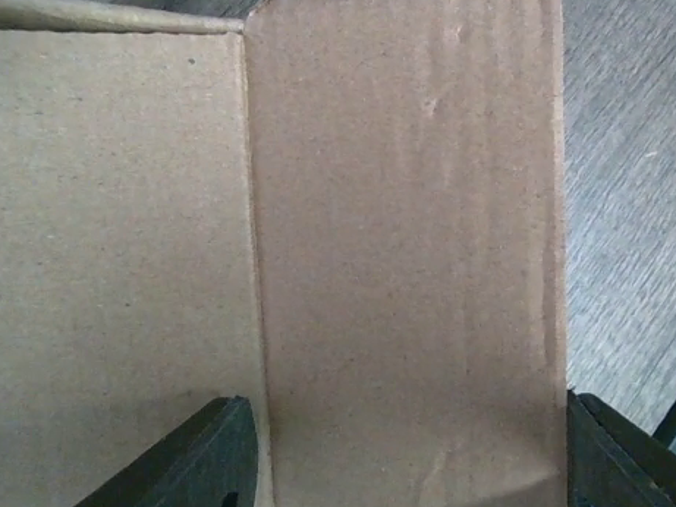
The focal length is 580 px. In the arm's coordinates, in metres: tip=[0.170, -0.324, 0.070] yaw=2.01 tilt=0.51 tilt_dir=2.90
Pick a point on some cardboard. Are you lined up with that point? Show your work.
Cardboard: at (294, 208)
Going straight down, the gripper lands at: (396, 419)
Error right in the image ≈ -0.017 m
Error up in the image ≈ 0.037 m
Image right, in the arm's axes = (cos(yaw), sin(yaw)) = (cos(2.01), sin(2.01)) = (-0.425, 0.905)
Image up, in the arm's axes = (-sin(yaw), cos(yaw)) = (-0.905, -0.425)
Move = error right · image right + error up · image up = -0.017 · (-0.425, 0.905) + 0.037 · (-0.905, -0.425) = (-0.026, -0.031) m
Target = tip + move = (0.170, -0.324) + (-0.026, -0.031) = (0.144, -0.355) m
Length of the move = √((-0.026)² + (-0.031)²) = 0.040 m
Lined up (within 0.02 m)? 0.040 ≥ 0.02, so no
